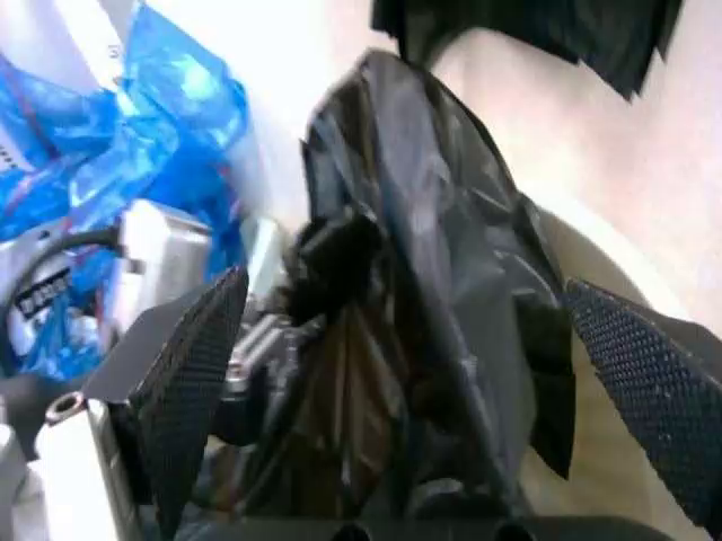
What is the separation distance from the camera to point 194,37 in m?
0.581

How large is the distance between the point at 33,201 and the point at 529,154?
918 millimetres

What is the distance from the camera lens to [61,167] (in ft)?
2.522

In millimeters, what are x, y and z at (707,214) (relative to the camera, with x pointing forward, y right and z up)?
(375, 364, 45)

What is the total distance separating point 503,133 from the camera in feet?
1.426

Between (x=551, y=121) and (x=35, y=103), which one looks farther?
(x=35, y=103)

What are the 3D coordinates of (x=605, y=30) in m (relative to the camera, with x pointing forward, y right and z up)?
(0.264, 0.182, 0.132)

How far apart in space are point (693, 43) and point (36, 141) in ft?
3.499

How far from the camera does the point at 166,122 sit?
0.552 m

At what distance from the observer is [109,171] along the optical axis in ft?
1.792

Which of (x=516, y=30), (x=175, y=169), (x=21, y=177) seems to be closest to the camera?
(x=516, y=30)

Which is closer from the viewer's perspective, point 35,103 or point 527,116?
point 527,116

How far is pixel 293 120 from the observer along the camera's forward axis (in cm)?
58.0

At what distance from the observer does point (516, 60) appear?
38.3cm

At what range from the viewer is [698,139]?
343 millimetres

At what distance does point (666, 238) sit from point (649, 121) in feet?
0.375

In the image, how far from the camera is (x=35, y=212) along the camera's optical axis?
751mm

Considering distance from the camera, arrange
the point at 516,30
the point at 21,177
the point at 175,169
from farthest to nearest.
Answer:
1. the point at 21,177
2. the point at 175,169
3. the point at 516,30

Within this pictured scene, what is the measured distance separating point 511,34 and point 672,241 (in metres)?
0.256

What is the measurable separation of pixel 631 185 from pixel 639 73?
18.2cm

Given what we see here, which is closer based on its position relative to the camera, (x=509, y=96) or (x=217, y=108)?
(x=509, y=96)

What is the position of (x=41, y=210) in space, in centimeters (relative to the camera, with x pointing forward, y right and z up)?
(75.4, -65.1, 9.8)

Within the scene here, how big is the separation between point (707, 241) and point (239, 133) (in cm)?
63.7
